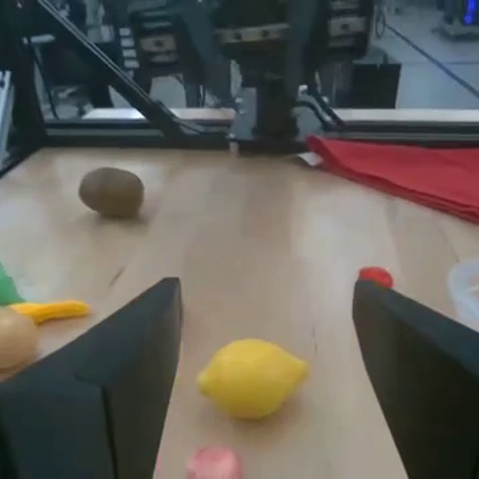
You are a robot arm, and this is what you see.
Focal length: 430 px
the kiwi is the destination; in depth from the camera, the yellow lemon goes farther
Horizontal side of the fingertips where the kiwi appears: left
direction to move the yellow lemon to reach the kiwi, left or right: left
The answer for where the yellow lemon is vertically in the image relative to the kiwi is down.
